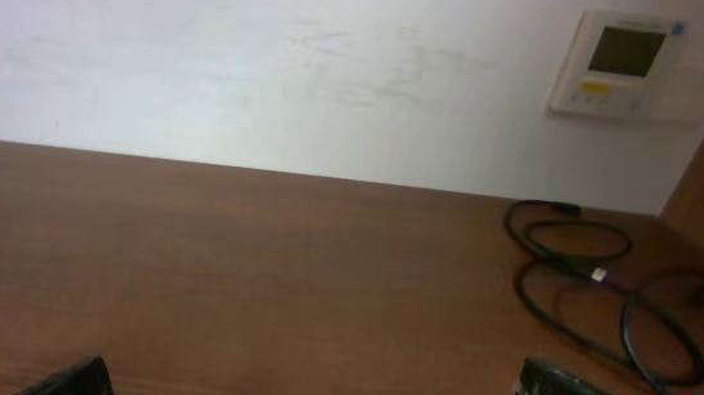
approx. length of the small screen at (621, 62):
7.9 cm
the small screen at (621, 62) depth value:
53.4 cm
